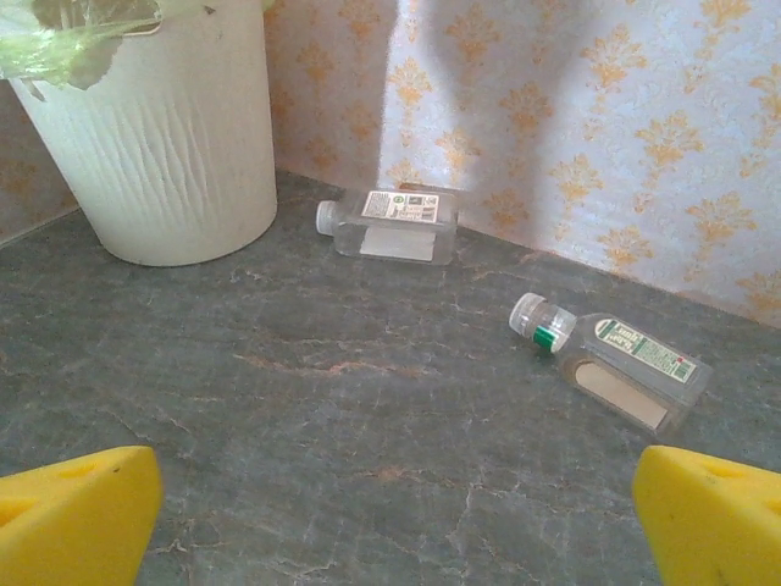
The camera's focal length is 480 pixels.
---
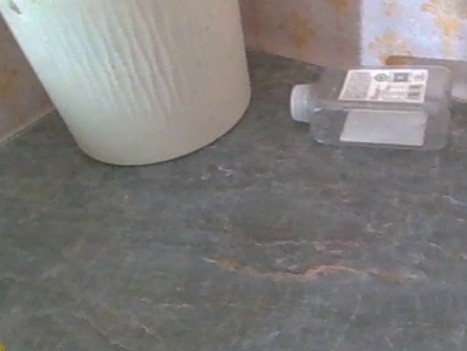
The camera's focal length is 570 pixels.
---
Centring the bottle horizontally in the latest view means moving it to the left.
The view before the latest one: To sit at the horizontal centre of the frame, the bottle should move left.
